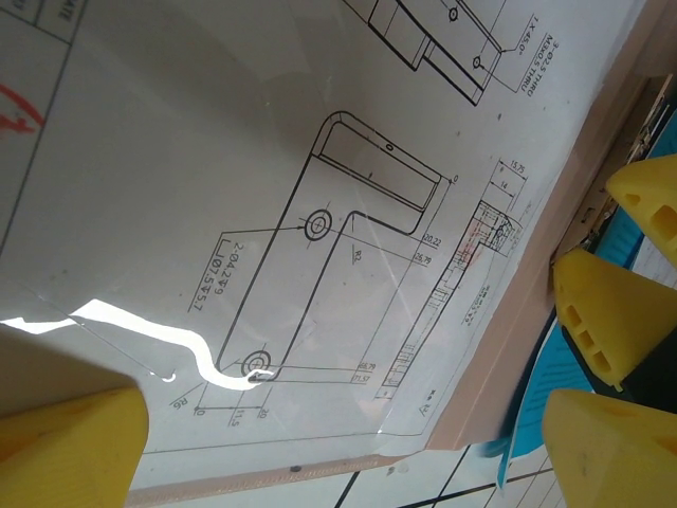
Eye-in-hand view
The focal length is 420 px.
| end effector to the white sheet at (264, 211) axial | 0.02 m |
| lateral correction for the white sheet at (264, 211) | left |
